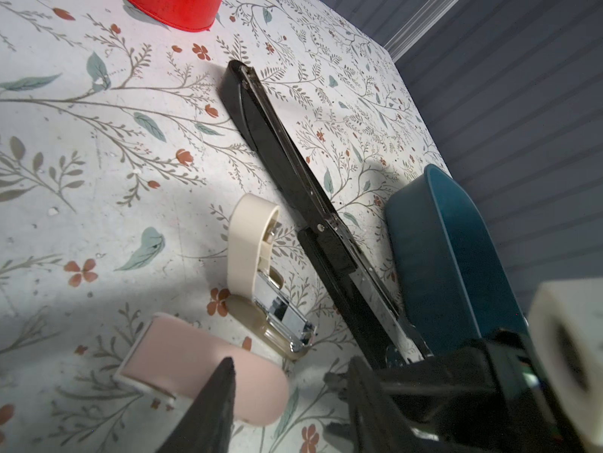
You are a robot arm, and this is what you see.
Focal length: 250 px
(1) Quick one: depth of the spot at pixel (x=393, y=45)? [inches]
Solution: 28.8 inches
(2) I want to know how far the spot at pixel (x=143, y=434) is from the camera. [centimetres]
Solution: 10.6 centimetres
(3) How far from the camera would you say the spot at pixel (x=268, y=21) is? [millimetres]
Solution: 321 millimetres
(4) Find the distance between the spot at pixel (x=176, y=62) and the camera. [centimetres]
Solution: 19.7 centimetres
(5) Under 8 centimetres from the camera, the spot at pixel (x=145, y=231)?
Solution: no
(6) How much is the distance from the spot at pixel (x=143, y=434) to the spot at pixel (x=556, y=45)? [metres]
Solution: 0.850 metres
